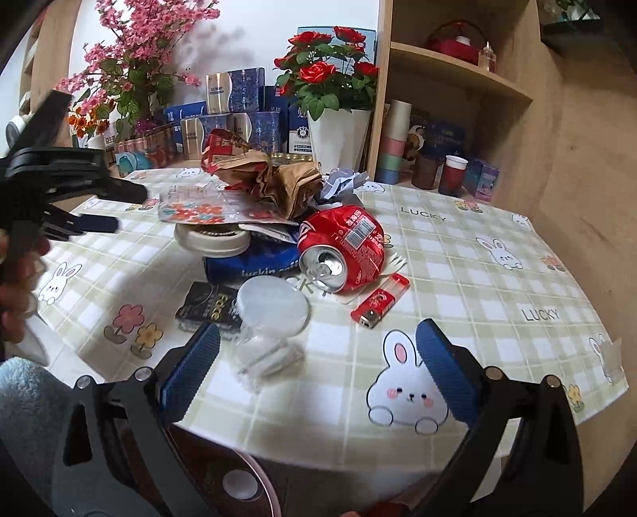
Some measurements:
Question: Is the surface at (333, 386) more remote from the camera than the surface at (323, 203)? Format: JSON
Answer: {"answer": false}

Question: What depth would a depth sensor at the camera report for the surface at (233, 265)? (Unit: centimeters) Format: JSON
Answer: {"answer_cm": 24}

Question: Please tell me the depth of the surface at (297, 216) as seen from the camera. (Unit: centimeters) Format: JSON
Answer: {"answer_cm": 30}

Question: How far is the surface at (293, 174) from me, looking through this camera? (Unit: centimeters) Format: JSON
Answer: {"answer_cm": 26}

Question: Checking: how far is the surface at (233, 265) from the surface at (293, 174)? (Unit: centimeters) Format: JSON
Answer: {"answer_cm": 12}

